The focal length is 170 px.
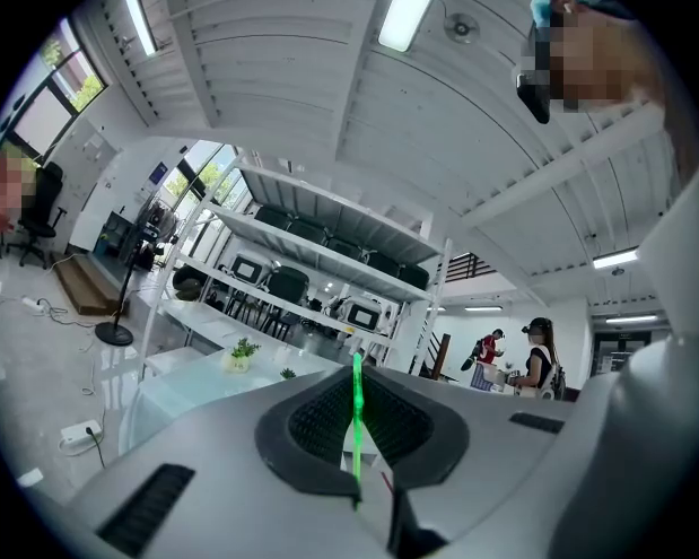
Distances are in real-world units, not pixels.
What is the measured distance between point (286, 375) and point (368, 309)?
2.592 ft

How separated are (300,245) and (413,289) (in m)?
0.878

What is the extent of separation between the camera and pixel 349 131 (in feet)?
5.187

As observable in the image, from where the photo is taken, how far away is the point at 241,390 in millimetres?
543

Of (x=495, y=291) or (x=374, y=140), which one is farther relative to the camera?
(x=495, y=291)

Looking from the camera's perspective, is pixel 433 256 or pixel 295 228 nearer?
pixel 295 228

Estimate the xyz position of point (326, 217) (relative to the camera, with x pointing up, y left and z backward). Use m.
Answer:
(0.596, 0.218, -1.573)

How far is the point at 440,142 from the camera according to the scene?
1.334 meters

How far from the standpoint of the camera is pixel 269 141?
177.6cm

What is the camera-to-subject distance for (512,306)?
3.303 metres

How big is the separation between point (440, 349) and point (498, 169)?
4302 mm

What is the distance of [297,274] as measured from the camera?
4.214 ft

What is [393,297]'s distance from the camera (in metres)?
1.750

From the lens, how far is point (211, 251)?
16.574ft

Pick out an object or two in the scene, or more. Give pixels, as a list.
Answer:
- thin green stick (357, 416)

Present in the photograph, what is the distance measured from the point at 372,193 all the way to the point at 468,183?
118.9 cm

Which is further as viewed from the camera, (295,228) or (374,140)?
(374,140)

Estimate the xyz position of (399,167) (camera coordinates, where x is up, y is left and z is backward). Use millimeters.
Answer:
(1378, -604, -1828)
